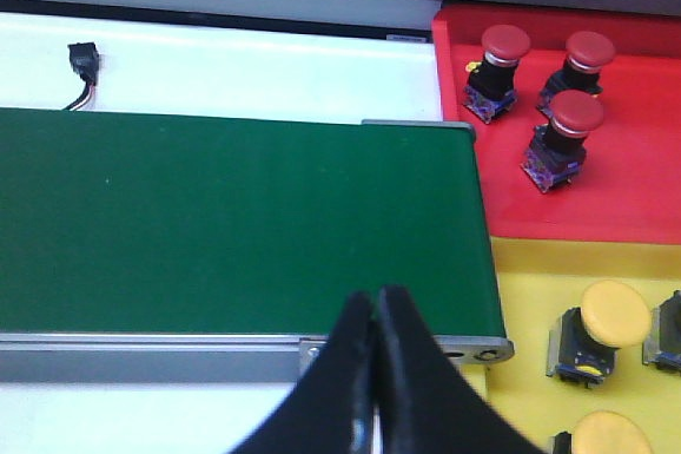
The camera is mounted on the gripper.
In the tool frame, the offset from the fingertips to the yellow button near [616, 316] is 12.5 centimetres right, 10.7 centimetres down and 16.7 centimetres forward.
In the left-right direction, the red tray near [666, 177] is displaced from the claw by 23.1 centimetres right.
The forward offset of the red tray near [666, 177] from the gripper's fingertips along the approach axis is 34.7 centimetres.
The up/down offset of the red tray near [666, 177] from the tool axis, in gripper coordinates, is 9.6 centimetres down.
